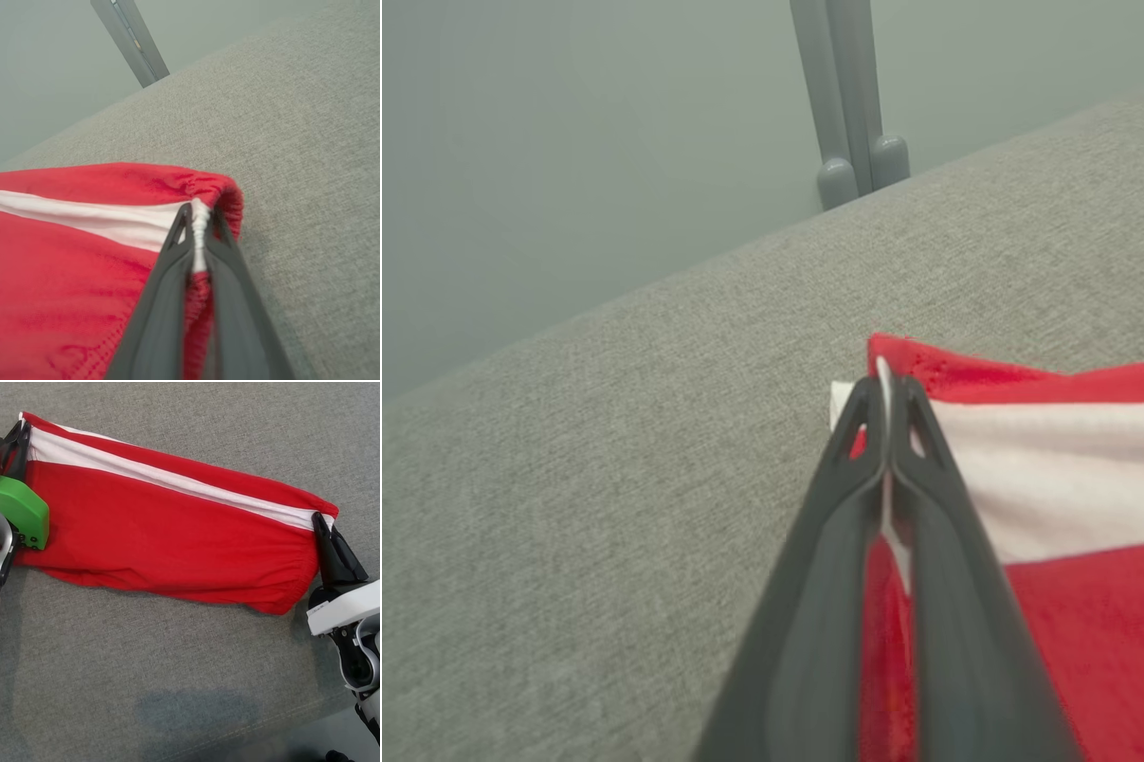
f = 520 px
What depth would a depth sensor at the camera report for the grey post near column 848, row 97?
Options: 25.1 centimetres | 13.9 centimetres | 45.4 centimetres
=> 45.4 centimetres
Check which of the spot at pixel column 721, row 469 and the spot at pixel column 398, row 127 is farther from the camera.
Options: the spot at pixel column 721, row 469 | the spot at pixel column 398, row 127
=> the spot at pixel column 398, row 127
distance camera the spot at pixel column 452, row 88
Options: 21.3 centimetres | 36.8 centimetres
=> 36.8 centimetres
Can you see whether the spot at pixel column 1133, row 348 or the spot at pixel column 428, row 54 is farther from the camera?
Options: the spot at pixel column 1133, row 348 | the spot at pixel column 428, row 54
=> the spot at pixel column 428, row 54
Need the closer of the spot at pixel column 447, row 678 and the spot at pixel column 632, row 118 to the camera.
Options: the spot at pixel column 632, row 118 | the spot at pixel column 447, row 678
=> the spot at pixel column 447, row 678
